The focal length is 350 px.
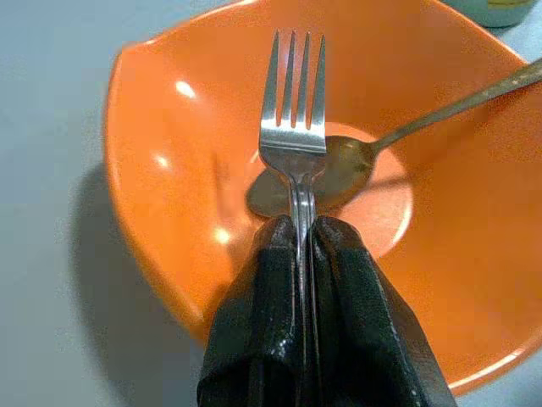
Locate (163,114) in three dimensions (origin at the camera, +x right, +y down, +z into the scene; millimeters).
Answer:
(-46, -37, 143)

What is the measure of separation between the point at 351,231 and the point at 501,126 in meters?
0.12

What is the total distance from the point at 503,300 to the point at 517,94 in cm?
9.5

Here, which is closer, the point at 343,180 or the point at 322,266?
the point at 322,266

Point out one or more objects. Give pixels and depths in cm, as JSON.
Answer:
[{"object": "fork", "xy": [293, 127], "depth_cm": 14.1}]

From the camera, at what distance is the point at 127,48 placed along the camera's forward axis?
0.14m

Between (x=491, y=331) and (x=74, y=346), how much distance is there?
0.16 m

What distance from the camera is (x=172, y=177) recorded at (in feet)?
0.46

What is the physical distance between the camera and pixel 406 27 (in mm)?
175

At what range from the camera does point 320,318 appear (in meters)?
0.07

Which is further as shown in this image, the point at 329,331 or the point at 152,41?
the point at 152,41

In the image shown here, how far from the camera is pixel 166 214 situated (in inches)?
5.01

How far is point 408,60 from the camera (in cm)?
17.8

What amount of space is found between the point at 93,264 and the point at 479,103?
7.60 inches

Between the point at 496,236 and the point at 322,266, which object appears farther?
the point at 496,236

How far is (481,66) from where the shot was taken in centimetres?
16.4

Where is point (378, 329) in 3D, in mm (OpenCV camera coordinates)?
(18, 21, 58)

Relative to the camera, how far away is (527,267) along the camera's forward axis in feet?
0.41
